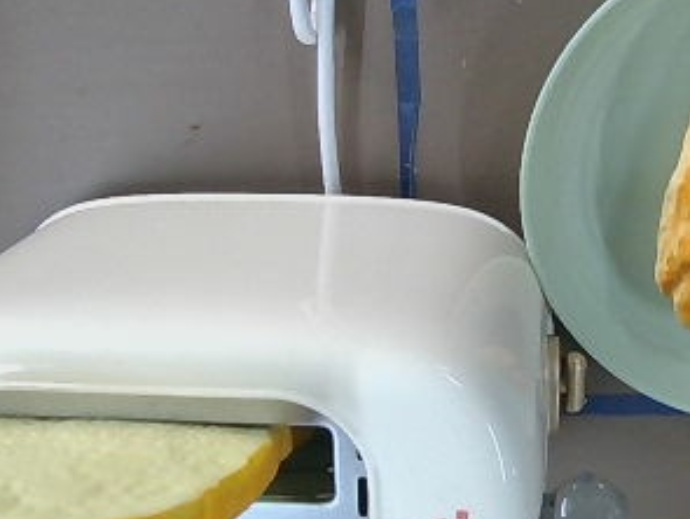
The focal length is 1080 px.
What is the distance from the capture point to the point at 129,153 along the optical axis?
481 mm

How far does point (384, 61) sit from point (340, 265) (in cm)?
11.2

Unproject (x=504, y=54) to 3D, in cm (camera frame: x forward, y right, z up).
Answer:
(43.7, 6.5, 8.4)

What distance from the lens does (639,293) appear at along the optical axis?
1.479ft

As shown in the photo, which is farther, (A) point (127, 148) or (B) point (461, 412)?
(A) point (127, 148)

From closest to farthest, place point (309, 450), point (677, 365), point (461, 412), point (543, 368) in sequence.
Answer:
point (461, 412)
point (309, 450)
point (543, 368)
point (677, 365)

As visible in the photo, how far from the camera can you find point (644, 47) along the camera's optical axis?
1.373 feet

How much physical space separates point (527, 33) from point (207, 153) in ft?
0.48

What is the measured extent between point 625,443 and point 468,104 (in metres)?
0.17

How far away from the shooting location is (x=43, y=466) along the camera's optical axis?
0.974ft

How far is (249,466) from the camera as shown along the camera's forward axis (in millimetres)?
309

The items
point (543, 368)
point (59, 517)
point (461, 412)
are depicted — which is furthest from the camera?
point (543, 368)

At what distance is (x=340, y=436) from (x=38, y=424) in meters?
0.09

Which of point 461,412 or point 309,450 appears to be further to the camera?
point 309,450

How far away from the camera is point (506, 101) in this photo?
1.453 feet

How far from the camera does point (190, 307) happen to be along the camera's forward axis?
345 mm

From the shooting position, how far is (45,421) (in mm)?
335

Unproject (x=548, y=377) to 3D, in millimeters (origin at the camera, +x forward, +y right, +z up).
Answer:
(408, 77, -45)

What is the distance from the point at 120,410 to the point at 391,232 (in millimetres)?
127

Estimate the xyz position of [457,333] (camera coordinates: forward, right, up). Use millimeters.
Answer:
(328, 34, -22)

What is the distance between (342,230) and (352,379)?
11.0 centimetres

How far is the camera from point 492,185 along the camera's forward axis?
455 millimetres

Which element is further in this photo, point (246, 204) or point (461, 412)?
point (246, 204)
